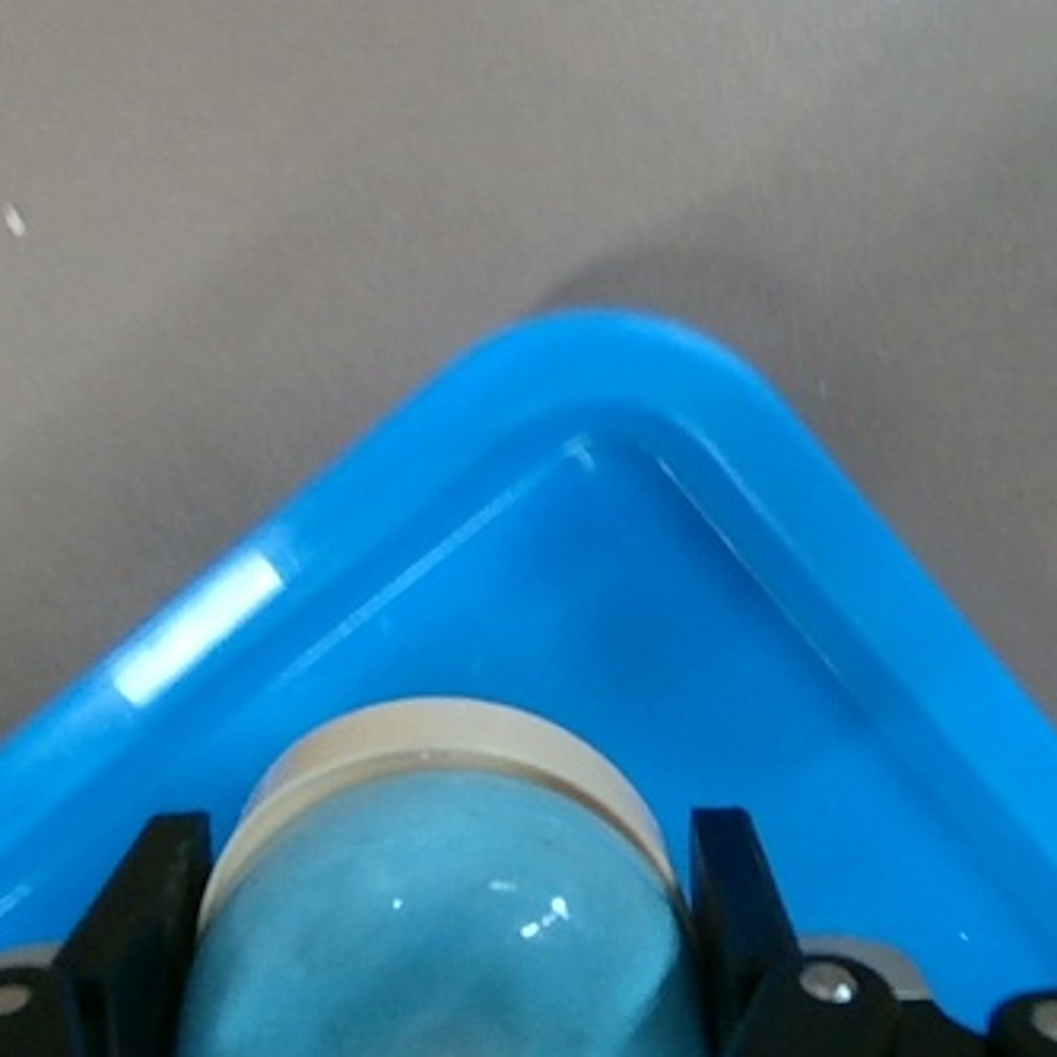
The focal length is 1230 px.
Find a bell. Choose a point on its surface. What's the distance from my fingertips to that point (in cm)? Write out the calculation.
Where the fingertips would meet: at (447, 861), depth ≈ 16.4 cm
Bell: at (433, 922), depth ≈ 12.2 cm
Forward = object depth - fingertip depth = 12.2 - 16.4 = -4.2 cm
Right of the fingertips ≈ 0.1 cm
Down from the fingertips ≈ -0.9 cm
Straight-line distance = √(forward² + right² + down²) = √((-4.2)² + 0.1² + (-0.9)²) = 4.3 cm
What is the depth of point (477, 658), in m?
0.228
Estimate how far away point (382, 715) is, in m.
0.152
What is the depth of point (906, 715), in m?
0.203
